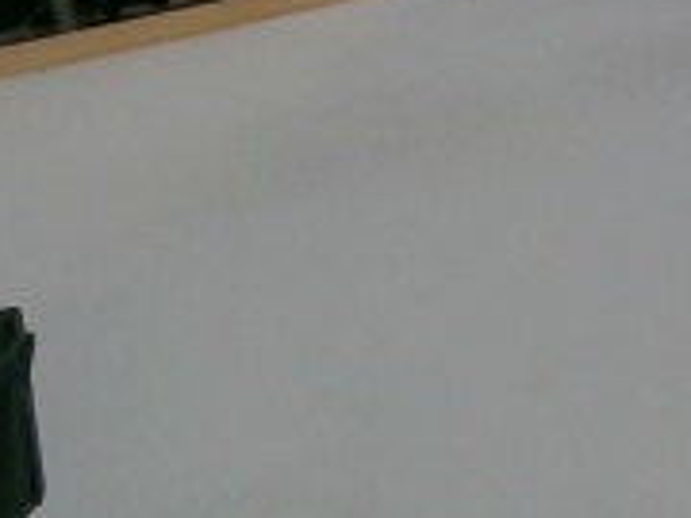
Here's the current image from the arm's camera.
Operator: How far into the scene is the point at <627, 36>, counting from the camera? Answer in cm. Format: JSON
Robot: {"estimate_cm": 40.7}
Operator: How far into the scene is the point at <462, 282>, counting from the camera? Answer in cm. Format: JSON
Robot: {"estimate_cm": 25.7}
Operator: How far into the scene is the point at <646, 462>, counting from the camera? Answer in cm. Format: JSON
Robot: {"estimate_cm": 19.6}
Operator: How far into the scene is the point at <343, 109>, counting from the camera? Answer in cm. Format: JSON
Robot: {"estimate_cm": 35.6}
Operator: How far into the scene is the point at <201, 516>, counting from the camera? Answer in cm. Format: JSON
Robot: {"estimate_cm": 19.1}
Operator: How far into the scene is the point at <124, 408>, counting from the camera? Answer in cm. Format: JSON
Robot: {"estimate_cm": 22.0}
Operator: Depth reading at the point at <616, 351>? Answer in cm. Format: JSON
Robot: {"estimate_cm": 22.9}
